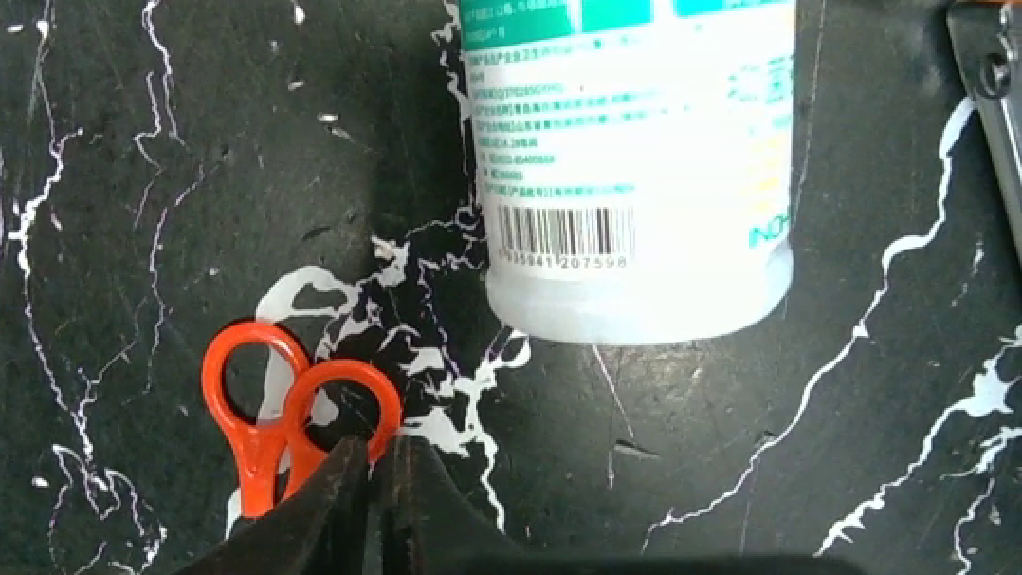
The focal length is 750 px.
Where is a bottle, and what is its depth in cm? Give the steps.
Position in the image: (624, 111)
Opposite edges: (471, 123), (793, 123)
Size in the image = 793 − 471 = 322 px
Physical size ≈ 4.1 cm
Distance = focal length × physical size ÷ size in the image = 750 × 4.1 ÷ 322 = 9.5 cm
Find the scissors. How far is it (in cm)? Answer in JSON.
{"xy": [279, 410], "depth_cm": 16.1}
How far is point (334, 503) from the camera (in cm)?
10.5
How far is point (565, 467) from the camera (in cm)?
15.9
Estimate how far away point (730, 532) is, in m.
0.161
